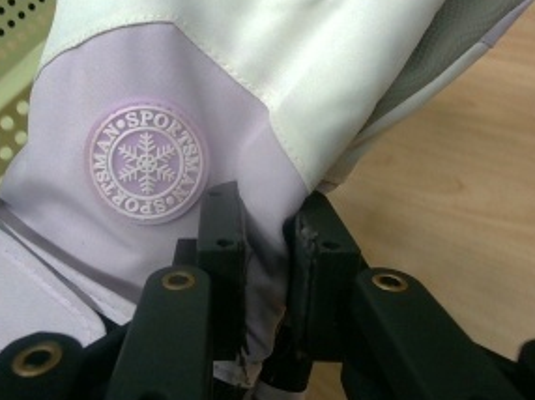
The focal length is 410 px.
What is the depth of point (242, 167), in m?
0.099
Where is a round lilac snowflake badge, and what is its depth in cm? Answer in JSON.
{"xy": [144, 163], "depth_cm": 9.7}
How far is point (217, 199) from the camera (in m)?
0.095
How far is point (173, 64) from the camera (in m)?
0.093
